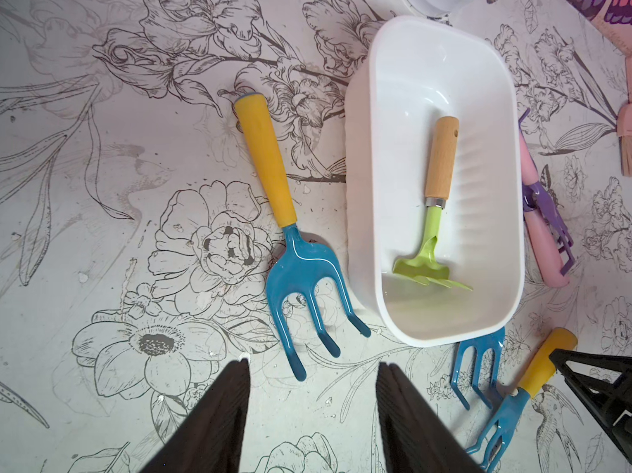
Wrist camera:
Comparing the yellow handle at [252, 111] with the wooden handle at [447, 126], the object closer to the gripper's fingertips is the yellow handle.
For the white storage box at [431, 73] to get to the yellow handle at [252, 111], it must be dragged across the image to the left.
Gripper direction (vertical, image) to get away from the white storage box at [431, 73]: down.
